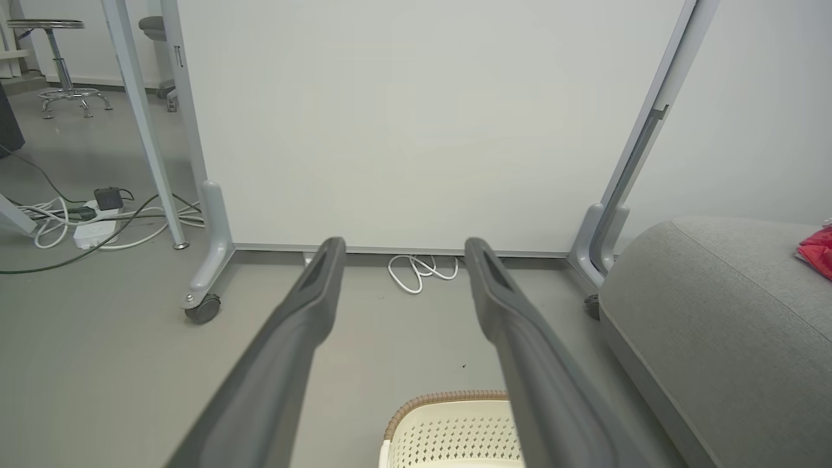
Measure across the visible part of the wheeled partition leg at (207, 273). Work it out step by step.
Physical span ≈ 28.3 cm
Opposite edges: (199, 323), (222, 194)
Span in pixels = sqrt((222 - 199)^2 + (323 - 194)^2) = 131 px
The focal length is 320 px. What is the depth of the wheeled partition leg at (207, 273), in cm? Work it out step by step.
Depth = focal length * physical span / span in pixels = 320 * 28.3 / 131 = 69.1 cm
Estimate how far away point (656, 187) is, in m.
0.819
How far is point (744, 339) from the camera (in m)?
0.392
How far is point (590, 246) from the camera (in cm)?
91.5
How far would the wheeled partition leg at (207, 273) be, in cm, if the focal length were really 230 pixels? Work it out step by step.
Depth = focal length * physical span / span in pixels = 230 * 28.3 / 131 = 49.7 cm
